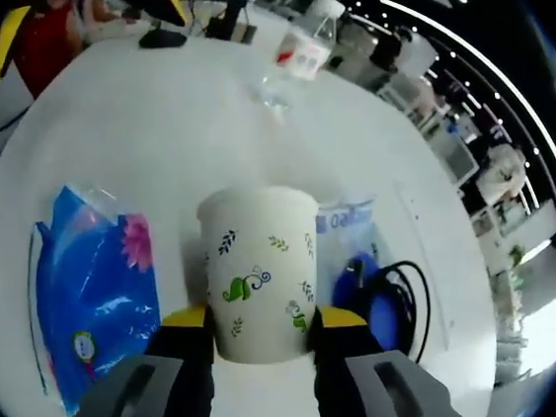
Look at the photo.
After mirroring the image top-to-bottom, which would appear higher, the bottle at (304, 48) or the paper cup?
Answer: the paper cup
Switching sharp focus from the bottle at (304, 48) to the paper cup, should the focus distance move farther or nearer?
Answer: nearer
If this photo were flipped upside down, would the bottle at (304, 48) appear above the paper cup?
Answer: no
